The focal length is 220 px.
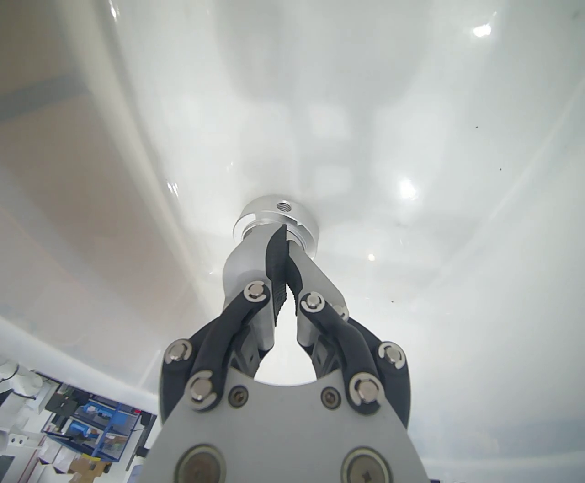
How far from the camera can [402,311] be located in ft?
0.560

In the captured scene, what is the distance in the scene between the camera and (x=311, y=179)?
108 millimetres

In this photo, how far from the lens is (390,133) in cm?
8.7

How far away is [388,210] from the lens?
111 mm

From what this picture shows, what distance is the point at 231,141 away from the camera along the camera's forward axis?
0.335 feet

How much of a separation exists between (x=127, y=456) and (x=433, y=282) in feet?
19.618

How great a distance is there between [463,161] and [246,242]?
0.103m

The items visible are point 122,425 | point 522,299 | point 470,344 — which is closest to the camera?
point 522,299

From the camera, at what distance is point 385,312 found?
17.6 centimetres

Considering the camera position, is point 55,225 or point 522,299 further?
point 522,299

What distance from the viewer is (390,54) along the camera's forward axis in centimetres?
6.9

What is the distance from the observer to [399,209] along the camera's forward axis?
0.360 ft

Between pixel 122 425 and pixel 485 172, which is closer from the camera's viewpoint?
pixel 485 172

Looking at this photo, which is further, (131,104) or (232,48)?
(131,104)

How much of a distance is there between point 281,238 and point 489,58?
105 millimetres

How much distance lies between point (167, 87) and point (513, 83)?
13.3 centimetres

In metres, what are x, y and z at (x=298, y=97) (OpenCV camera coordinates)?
(0.005, -0.058, 0.085)

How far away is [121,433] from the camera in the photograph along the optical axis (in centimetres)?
360.1

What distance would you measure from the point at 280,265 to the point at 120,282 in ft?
0.315

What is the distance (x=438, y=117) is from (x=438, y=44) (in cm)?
2.4

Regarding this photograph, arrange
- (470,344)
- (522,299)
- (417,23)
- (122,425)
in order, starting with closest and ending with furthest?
(417,23) < (522,299) < (470,344) < (122,425)

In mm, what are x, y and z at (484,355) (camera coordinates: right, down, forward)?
(151, 84, 154)

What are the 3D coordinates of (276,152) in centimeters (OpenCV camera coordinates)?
(-0.4, -4.3, 10.2)
